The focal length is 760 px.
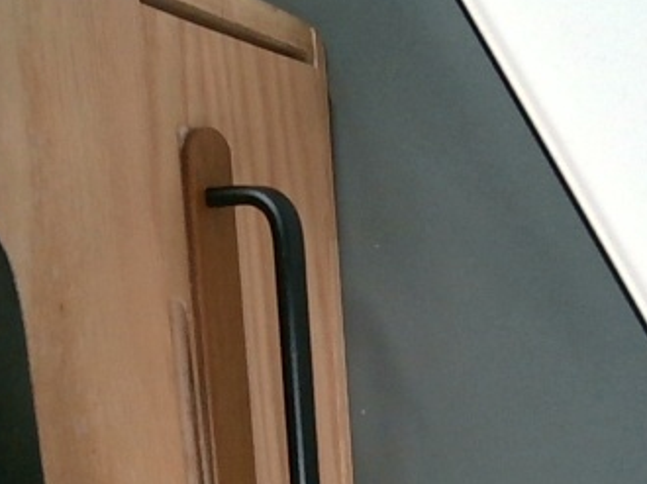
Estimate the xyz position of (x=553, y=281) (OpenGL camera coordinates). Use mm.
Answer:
(107, -19, -361)

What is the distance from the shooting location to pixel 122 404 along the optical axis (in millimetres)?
215

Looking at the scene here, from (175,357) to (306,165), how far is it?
0.476 ft

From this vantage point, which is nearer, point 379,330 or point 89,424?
point 89,424

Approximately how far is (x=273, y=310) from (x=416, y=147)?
4.72 inches

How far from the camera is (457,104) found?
1.222 feet

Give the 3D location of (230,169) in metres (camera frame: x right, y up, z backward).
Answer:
(-0.036, 0.027, -0.289)

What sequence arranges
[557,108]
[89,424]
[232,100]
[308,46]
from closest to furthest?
[89,424] < [232,100] < [557,108] < [308,46]

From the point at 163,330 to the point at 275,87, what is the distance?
0.139 m

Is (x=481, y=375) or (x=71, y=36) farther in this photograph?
(x=481, y=375)

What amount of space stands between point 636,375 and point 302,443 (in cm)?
16.9

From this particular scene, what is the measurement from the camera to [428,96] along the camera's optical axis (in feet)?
1.238

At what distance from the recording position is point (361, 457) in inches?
15.98

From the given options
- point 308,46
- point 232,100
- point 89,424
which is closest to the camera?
point 89,424

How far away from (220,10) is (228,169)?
0.060 m

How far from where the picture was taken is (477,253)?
1.226ft

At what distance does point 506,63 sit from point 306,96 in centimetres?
9.2

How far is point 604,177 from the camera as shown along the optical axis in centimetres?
34.9

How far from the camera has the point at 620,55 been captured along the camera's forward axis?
344mm

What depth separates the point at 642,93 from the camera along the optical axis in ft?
1.122

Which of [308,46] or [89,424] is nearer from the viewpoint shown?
[89,424]

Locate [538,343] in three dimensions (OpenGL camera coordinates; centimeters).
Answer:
(10.2, -4.9, -36.6)

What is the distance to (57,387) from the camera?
190 millimetres
